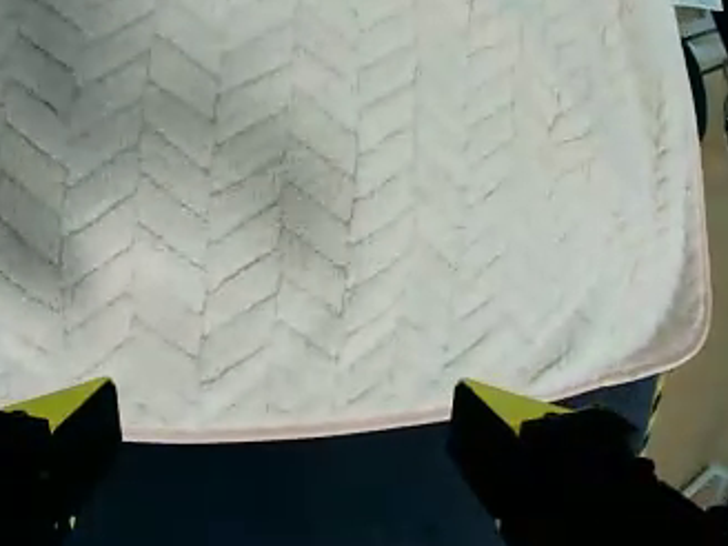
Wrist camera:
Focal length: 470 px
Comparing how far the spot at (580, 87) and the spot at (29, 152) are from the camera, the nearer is the spot at (29, 152).
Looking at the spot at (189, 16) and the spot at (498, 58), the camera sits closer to the spot at (189, 16).
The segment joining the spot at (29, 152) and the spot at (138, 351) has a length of 8 centimetres.
